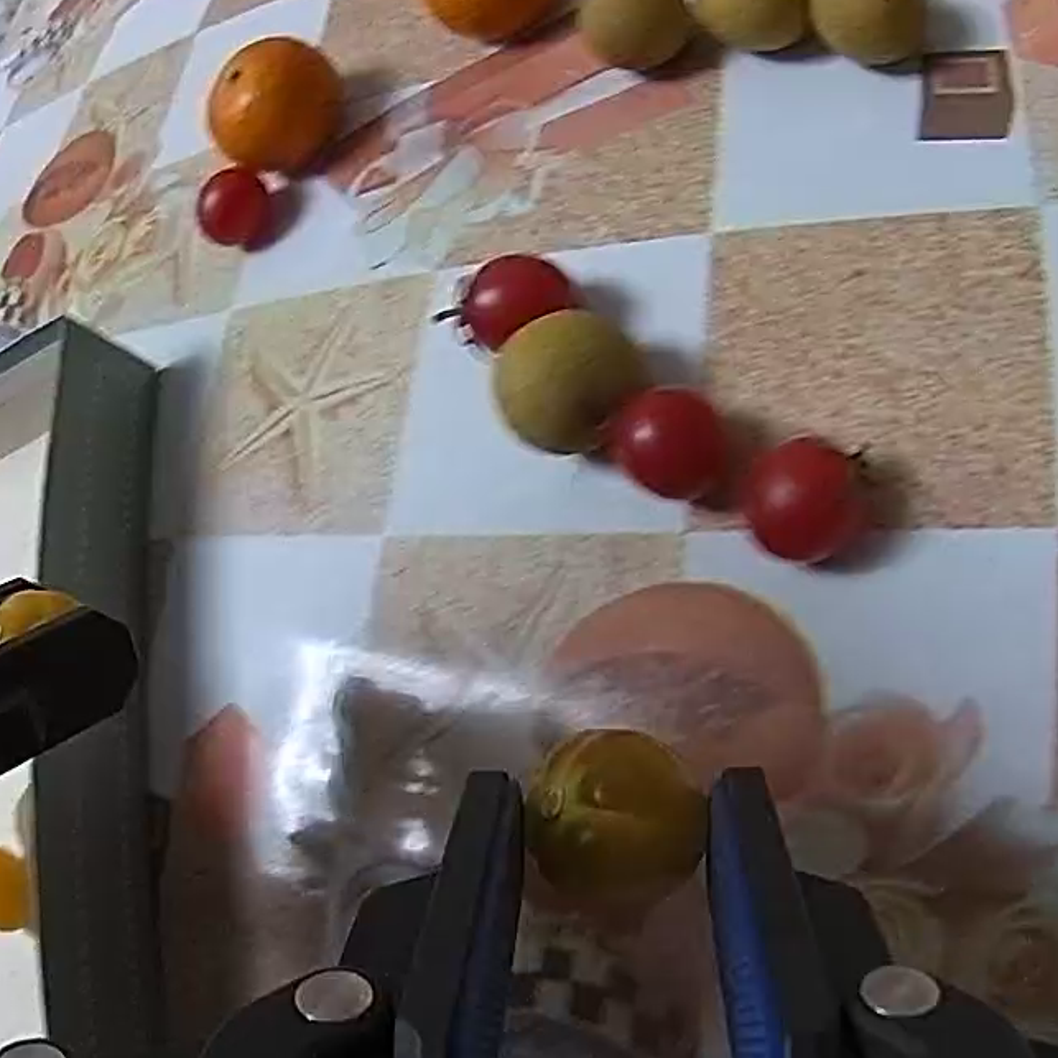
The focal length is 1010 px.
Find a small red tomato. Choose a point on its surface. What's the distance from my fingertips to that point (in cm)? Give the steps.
Where the fingertips would meet: pixel (618, 827), depth ≈ 12.9 cm
Small red tomato: pixel (665, 431), depth ≈ 16.8 cm
Ahead = object depth - fingertip depth = 16.8 - 12.9 = 3.9 cm
Right of the fingertips ≈ 0.8 cm
Down from the fingertips ≈ -5.6 cm
Total distance = √(ahead² + right² + down²) = √(3.9² + 0.8² + (-5.6)²) = 6.9 cm
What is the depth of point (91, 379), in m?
0.230
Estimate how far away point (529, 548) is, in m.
0.193
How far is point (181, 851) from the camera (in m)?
0.207
